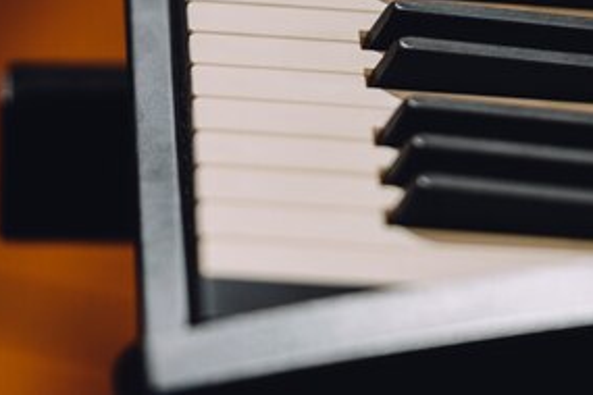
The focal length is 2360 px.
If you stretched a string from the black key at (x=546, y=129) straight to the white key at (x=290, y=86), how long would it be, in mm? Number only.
70
